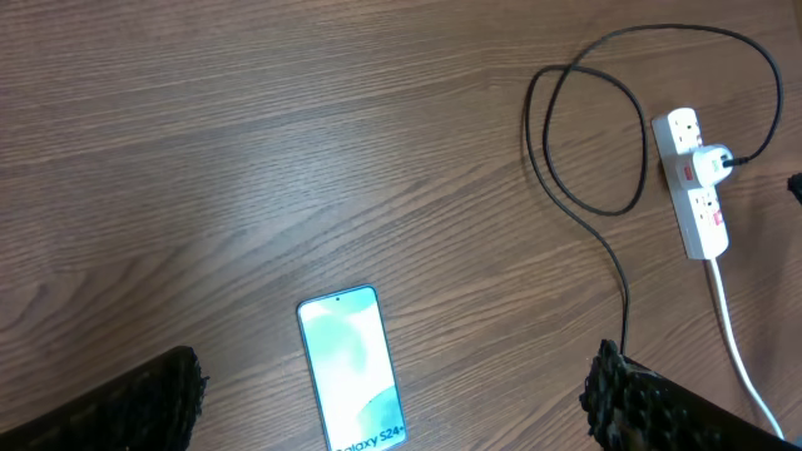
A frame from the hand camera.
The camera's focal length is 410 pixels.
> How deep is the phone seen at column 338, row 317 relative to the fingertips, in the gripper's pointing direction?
231 millimetres
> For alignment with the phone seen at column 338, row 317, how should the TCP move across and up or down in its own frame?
left 58 millimetres; down 170 millimetres
